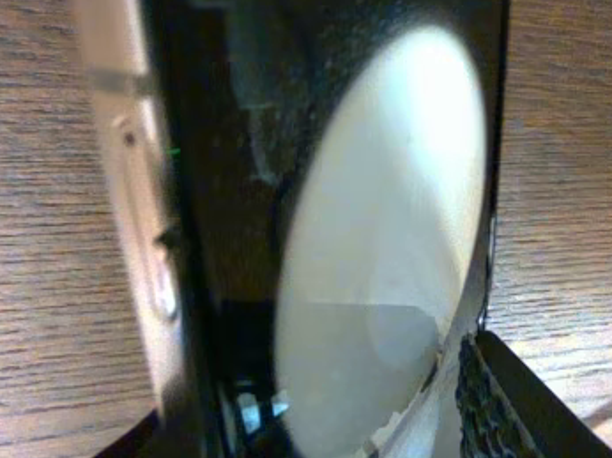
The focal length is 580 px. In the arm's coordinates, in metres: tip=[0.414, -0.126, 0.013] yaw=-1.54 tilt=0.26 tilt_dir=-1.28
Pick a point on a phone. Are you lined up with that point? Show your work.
Phone: pixel (328, 137)
Spot straight below the gripper: (371, 348)
Error right in the image ≈ -0.006 m
Error up in the image ≈ 0.037 m
Image right, in the arm's axes = (cos(yaw), sin(yaw)) = (cos(-1.54), sin(-1.54)) = (0.031, -1.000)
Image up, in the arm's axes = (-sin(yaw), cos(yaw)) = (1.000, 0.031)
Move = error right × image right + error up × image up = -0.006 × (0.031, -1.000) + 0.037 × (1.000, 0.031) = (0.037, 0.007) m
Goal = tip + move = (0.414, -0.126) + (0.037, 0.007) = (0.451, -0.119) m
Length of the move = √(0.037² + 0.007²) = 0.038 m
Lined up (within 0.02 m)? 0.038 ≥ 0.02, so no
